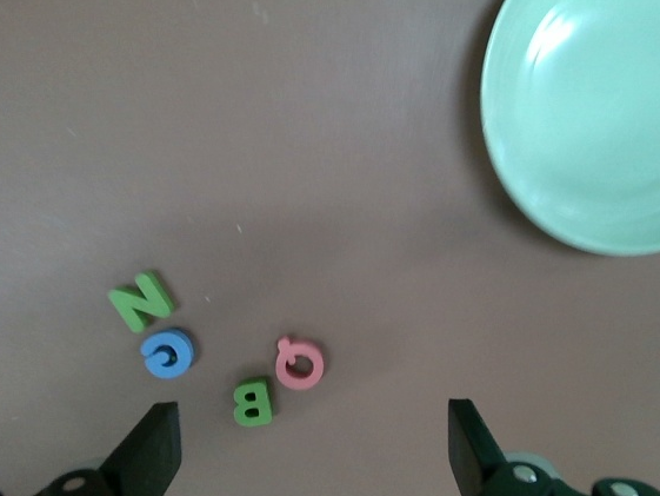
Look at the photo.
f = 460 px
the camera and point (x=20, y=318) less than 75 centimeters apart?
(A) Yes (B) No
(A)
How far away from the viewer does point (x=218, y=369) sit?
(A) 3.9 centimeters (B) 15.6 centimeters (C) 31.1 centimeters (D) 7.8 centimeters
(C)
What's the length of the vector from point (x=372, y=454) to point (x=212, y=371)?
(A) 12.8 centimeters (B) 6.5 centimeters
(A)
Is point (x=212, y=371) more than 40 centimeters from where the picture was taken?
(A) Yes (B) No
(B)
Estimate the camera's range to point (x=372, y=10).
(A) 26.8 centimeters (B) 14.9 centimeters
(A)
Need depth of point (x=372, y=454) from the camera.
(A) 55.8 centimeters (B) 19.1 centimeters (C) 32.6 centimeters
(C)
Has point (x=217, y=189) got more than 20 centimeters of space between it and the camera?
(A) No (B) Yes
(B)
